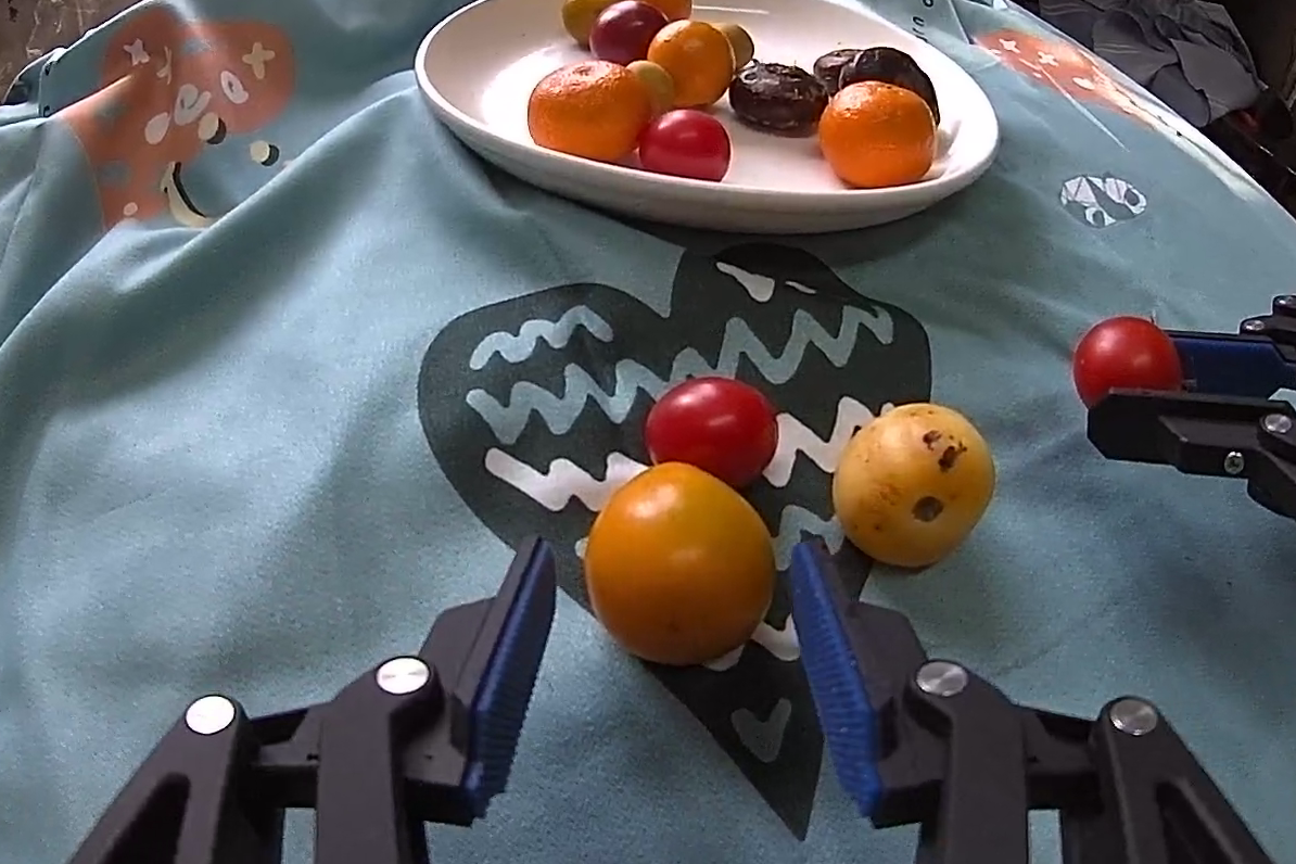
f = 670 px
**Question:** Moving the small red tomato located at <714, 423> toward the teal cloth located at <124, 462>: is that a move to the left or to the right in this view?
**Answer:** left

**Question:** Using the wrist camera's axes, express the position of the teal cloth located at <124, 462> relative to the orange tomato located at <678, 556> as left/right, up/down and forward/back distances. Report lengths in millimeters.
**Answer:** left by 152 mm, up by 9 mm and forward by 18 mm

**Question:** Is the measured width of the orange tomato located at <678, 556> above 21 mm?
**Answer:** yes

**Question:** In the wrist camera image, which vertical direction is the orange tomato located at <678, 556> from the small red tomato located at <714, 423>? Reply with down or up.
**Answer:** down

